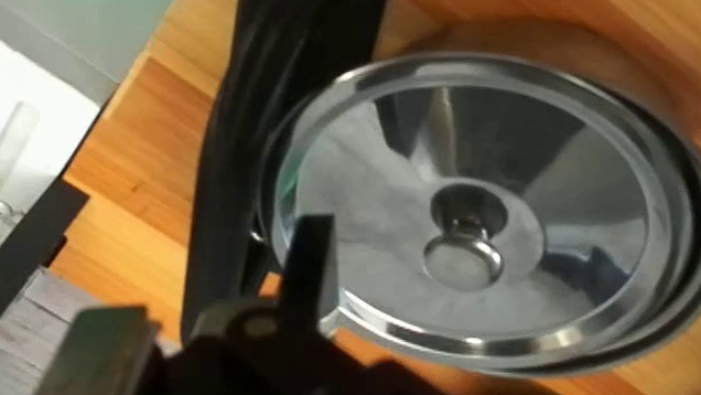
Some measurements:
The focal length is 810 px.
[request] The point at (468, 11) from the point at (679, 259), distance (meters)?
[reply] 0.072 m
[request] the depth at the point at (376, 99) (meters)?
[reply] 0.170 m
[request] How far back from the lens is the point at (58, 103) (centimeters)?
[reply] 24.2 cm
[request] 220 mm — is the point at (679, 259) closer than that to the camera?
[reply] Yes
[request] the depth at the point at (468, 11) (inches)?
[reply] 7.1 in
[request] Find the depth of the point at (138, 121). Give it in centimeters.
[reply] 23.6 cm
